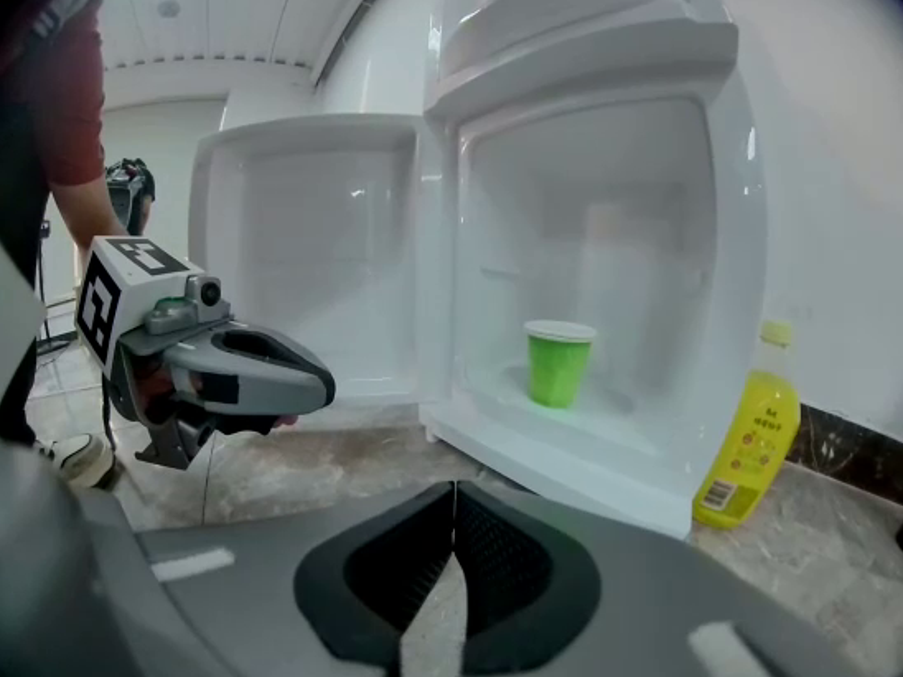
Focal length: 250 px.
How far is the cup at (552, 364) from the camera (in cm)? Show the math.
Actual span ≈ 5.6 cm
Edges: (529, 364), (585, 364)
Span in the image = 585 - 529 = 56 px
Depth = focal length * actual span / span in the image = 250 * 5.6 / 56 = 25.0 cm
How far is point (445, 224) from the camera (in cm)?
26.3
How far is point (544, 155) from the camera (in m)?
0.242
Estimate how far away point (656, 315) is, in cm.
26.0
